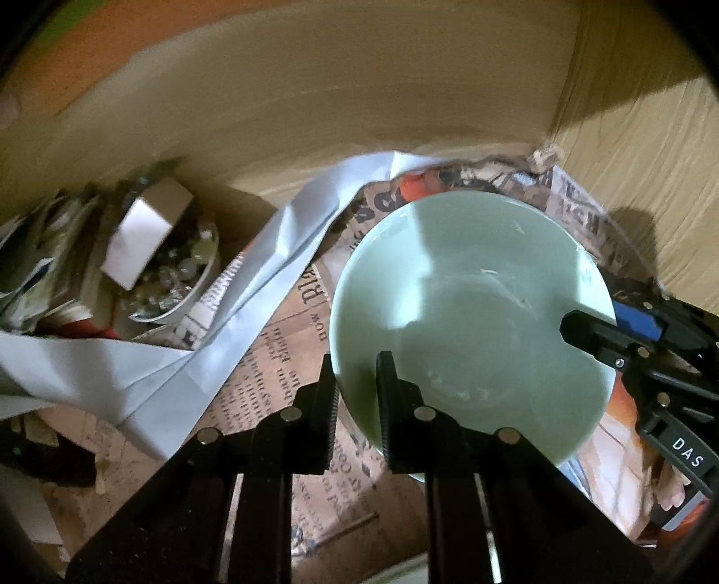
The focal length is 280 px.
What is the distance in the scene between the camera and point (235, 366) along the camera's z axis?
181 mm

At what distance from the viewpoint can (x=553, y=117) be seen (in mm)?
242

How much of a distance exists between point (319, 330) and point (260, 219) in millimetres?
136

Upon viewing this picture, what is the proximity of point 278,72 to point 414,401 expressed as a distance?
22.2cm

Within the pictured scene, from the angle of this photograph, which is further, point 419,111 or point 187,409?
point 419,111

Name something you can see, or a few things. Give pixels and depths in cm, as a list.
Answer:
- bowl (472, 310): 15.5 cm
- newspaper (270, 360): 18.5 cm

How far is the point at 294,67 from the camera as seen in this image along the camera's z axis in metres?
0.152

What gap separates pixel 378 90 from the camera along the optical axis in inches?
7.43

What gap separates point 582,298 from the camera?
0.388 ft

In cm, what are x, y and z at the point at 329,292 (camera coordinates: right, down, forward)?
(-2.3, 0.2, 21.2)

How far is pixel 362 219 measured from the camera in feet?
0.836

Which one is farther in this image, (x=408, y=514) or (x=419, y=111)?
(x=419, y=111)

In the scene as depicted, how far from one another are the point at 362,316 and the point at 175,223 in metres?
0.142

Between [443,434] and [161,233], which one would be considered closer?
[443,434]

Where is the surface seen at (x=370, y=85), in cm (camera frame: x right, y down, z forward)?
(0.9, -16.9, 18.3)

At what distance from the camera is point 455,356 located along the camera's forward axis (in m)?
0.147

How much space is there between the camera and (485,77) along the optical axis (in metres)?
0.192

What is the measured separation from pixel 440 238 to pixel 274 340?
13.2 cm
